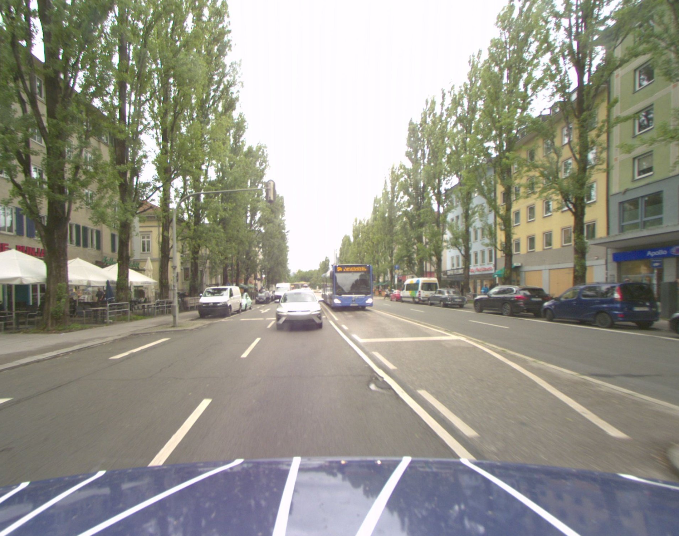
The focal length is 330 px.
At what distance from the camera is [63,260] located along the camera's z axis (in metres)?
12.0

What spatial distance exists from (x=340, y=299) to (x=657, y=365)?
14.6 meters

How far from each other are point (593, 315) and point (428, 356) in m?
9.50

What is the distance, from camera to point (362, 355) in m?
7.93

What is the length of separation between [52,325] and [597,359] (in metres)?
17.6

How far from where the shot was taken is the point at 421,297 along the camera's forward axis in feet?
104

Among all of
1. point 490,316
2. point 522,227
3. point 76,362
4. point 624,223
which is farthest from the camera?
point 522,227

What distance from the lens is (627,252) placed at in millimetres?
24951

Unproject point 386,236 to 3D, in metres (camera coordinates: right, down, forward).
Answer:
(7.99, -5.47, 62.44)

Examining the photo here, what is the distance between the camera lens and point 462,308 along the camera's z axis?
27.1m

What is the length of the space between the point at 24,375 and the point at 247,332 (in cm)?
717

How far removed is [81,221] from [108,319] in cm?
1079

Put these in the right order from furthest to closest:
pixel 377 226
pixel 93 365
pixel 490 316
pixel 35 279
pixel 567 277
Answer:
pixel 377 226, pixel 567 277, pixel 490 316, pixel 35 279, pixel 93 365

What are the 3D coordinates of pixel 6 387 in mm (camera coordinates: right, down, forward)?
(-6251, 2223, 5172)

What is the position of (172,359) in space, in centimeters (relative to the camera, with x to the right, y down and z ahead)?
(-417, 227, 742)

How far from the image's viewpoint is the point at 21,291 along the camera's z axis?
55.7 ft

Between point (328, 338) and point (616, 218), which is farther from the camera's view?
point (616, 218)

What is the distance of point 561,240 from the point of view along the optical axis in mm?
31301

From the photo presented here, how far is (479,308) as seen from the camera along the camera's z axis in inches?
828

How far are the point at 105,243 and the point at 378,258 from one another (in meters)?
52.6

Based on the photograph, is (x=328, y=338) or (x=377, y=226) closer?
(x=328, y=338)

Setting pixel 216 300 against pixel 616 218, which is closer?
pixel 216 300

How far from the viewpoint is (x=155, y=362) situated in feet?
23.3
